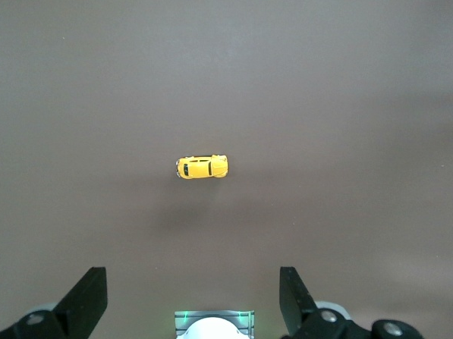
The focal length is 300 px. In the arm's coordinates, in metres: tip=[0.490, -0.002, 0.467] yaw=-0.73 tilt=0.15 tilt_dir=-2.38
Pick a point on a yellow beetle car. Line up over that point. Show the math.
Yellow beetle car: at (196, 166)
Where the gripper would land: (210, 136)
Error right in the image ~ -0.029 m
Error up in the image ~ -0.056 m
Image right, in the arm's axes = (cos(yaw), sin(yaw)) = (cos(-0.73), sin(-0.73)) = (0.745, -0.667)
Image up, in the arm's axes = (-sin(yaw), cos(yaw)) = (0.667, 0.745)
Move = error right * image right + error up * image up = -0.029 * (0.745, -0.667) + (-0.056) * (0.667, 0.745) = (-0.059, -0.022) m
New position = tip + move = (0.490, -0.002) + (-0.059, -0.022) = (0.431, -0.024) m
Distance to move = sqrt((-0.059)**2 + (-0.022)**2) = 0.063 m
Lined up before moving (within 0.02 m)? 0.063 >= 0.02, so no
